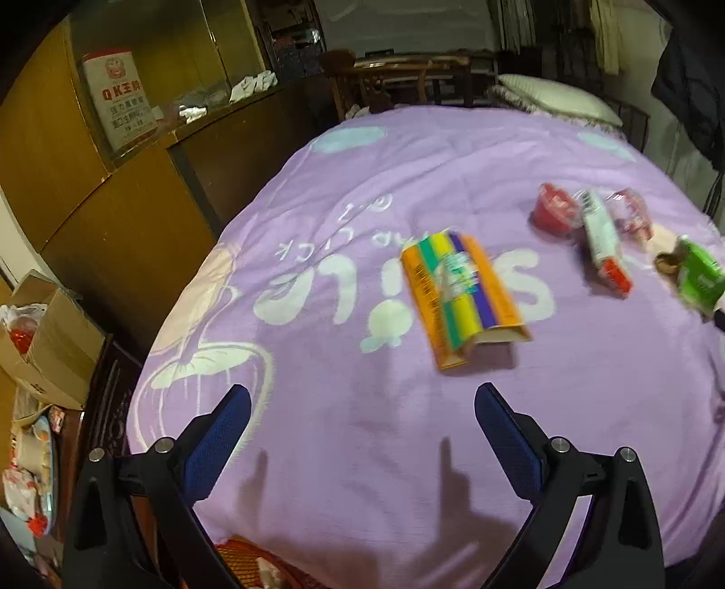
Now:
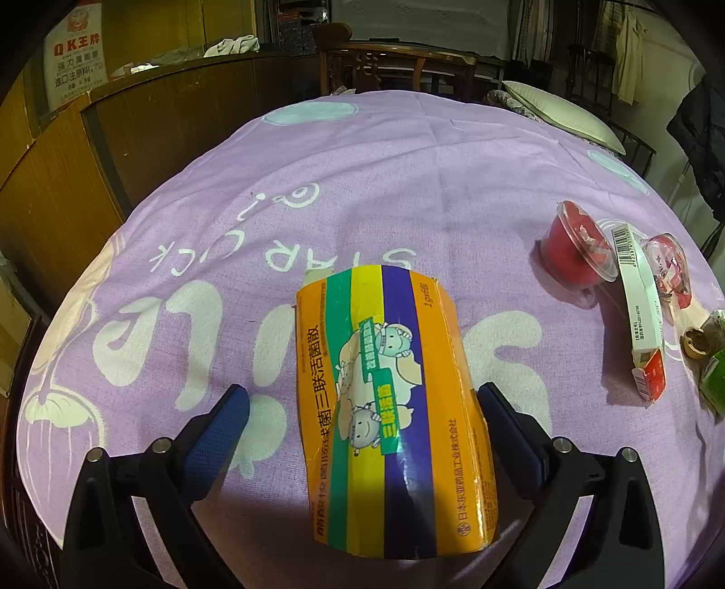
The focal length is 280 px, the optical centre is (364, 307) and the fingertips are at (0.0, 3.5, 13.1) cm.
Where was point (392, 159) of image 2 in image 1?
[431, 171]
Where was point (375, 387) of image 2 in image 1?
[458, 274]
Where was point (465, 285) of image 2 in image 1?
[490, 240]
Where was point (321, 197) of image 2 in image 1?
[394, 202]
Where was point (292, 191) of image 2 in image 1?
[375, 200]
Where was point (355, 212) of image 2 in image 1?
[418, 208]
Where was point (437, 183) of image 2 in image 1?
[463, 184]
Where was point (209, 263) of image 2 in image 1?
[335, 248]
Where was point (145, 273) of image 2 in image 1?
[276, 262]
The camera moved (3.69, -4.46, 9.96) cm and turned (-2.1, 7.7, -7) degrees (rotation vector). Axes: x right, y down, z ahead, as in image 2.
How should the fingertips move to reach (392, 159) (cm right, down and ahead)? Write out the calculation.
In image 1: (431, 171)
Lens distortion: too large to triangulate
Estimated depth ≈ 21.8 cm
Right of the camera ≈ 2.5 cm
Down from the camera ≈ -12.9 cm
From the fingertips = (right, down, depth) - fingertips = (2.5, -12.9, 21.8) - (0.0, 3.5, 13.1) = (2.5, -16.4, 8.7) cm
Between the fingers? no
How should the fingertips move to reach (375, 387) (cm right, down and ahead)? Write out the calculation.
In image 1: (458, 274)
Lens distortion: small
Corrected for the turn = (458, 274) rotated by (2.1, -7.7, 7) degrees = (422, 274)
Disparity in y = 274 - 387 = -113 px
Pixels from centre = 274 - 307 = -33 px
Depth = (focal length × move down - pixels from centre × move ahead) / disparity = (280 × (-4.46) - (-33) × 9.96) / (-113) = (-1248.8 - (-328.68)) / (-113) = -920.12 / (-113) = 8.1 cm
Right of the camera = (x - centre x) × depth / focal length = (375 - 364) × 8.1 / 280 = 0.3 cm
Down from the camera = (y - centre y) × depth / focal length = (387 - 307) × 8.1 / 280 = 2.3 cm
From the fingertips = (right, down, depth) - fingertips = (0.3, 2.3, 8.1) - (0.0, 3.5, 13.1) = (0.3, -1.2, -5.0) cm
Between the fingers? no
